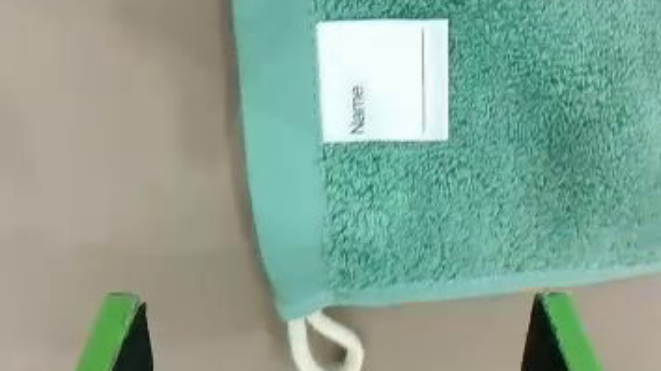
Q: the white tag at (385, 79), width
1. 0.031 m
2. 0.127 m
3. 0.063 m
4. 0.015 m
A: 1.
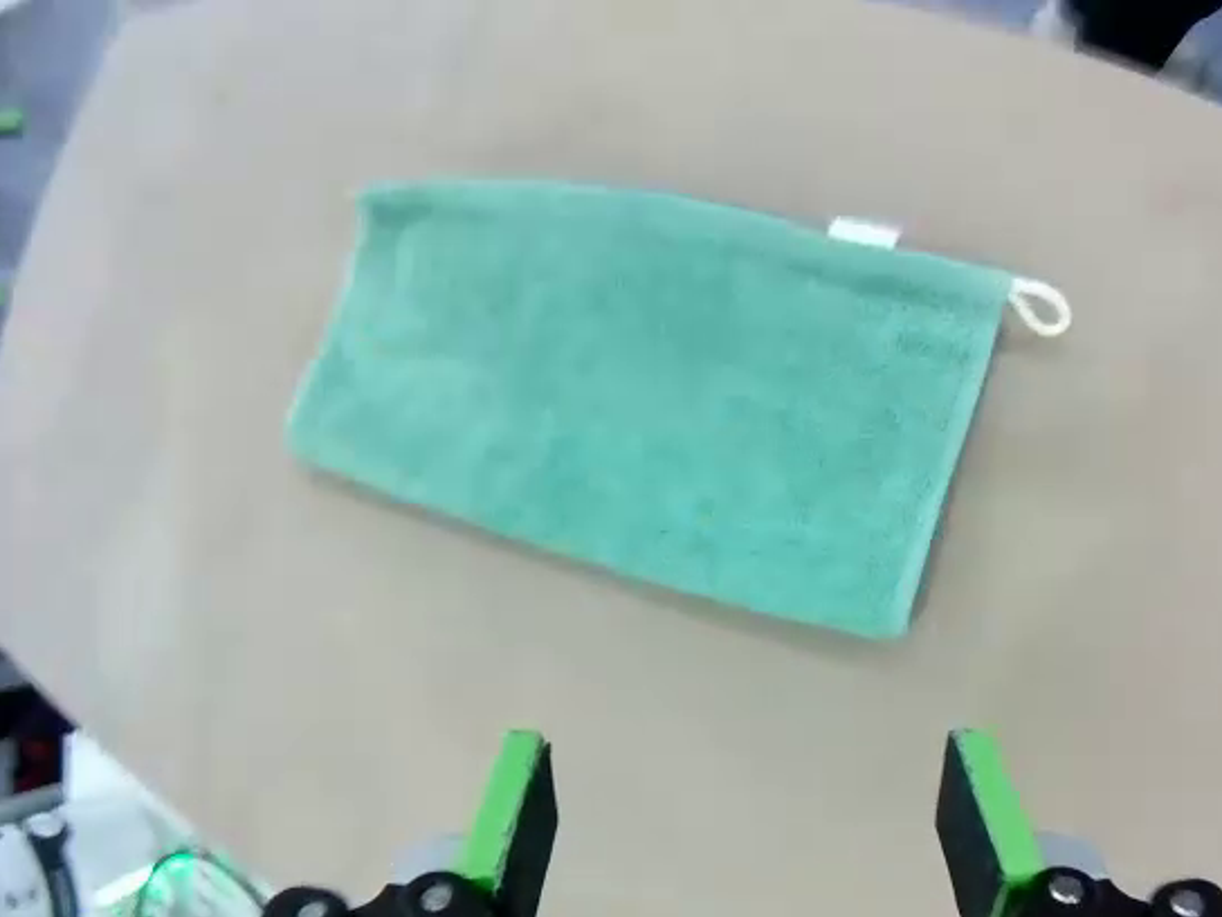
Q: the towel at (652, 398), width
1. 0.179 m
2. 0.657 m
3. 0.343 m
A: 1.
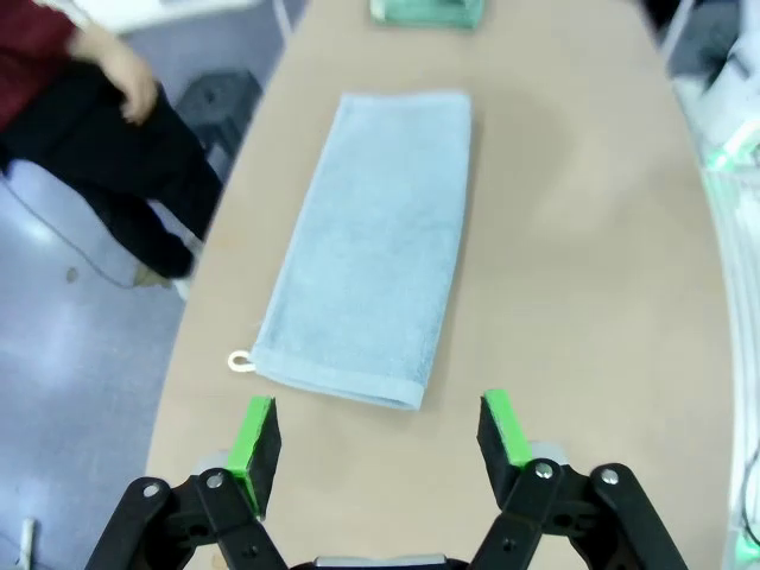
Q: the blue towel at (374, 249), width
1. 0.174 m
2. 0.579 m
3. 0.095 m
4. 0.317 m
A: 1.
